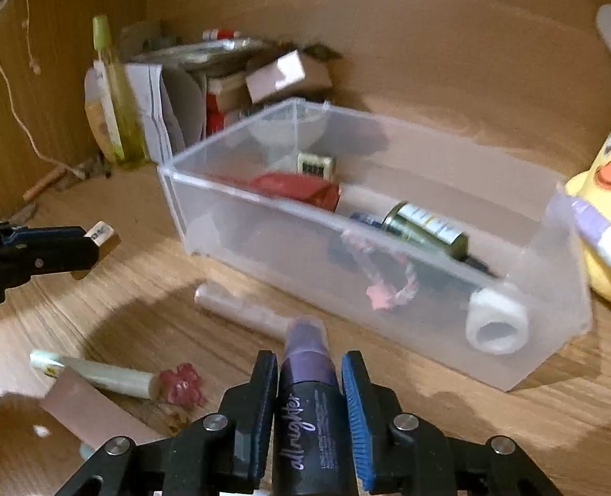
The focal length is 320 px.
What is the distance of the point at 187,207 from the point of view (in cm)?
20.4

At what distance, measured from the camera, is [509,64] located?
0.239 meters

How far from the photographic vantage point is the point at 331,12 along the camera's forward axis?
0.989ft

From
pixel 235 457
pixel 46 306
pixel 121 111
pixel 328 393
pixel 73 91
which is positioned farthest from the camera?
pixel 73 91

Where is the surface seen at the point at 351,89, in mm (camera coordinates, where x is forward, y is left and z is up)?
(354, -54, 193)

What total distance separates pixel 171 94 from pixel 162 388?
0.290 metres

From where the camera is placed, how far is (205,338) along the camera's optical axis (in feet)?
0.608

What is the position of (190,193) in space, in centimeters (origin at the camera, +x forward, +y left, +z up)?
(19.2, 7.2, 3.5)

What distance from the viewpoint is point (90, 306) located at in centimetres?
20.5

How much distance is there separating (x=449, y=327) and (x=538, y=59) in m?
0.290

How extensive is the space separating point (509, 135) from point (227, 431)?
364 mm

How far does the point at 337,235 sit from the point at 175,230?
179mm

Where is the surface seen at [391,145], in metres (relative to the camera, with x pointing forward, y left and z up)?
(0.265, -0.074, 0.091)

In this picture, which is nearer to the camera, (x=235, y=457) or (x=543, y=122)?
(x=235, y=457)

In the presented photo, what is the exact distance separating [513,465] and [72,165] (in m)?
0.586

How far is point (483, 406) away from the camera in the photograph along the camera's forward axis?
0.144 m

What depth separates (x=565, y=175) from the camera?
26.4 centimetres

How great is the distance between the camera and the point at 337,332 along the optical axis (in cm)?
18.7

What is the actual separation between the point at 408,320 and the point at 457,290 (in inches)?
1.57

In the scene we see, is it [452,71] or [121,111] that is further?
[121,111]

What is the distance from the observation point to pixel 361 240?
143 mm

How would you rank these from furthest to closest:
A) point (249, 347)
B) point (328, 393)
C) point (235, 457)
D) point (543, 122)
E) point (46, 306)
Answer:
point (543, 122) > point (46, 306) > point (249, 347) > point (328, 393) > point (235, 457)
